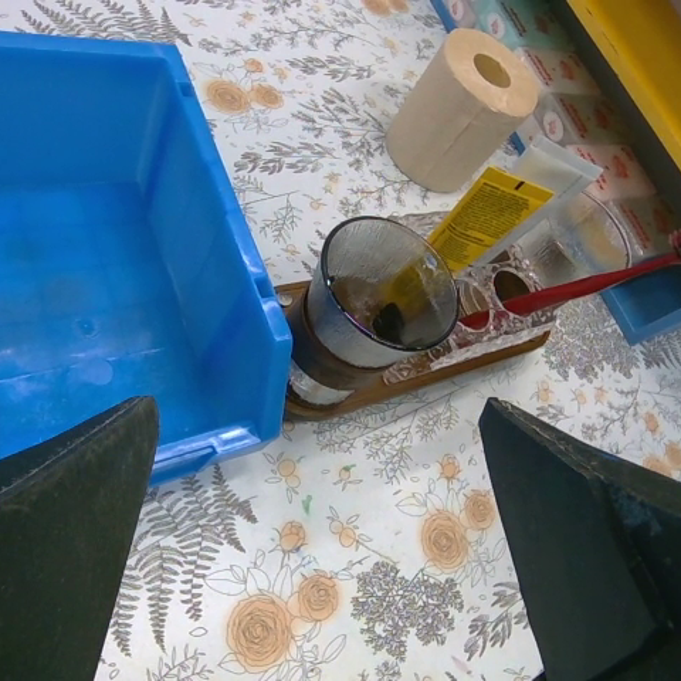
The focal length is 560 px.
What's the remaining forward stroke to the blue bin at pixel (88, 270), in mm? 192 mm
L/R offset to the blue bin at pixel (88, 270) from the tips, in mm? Left 157 mm
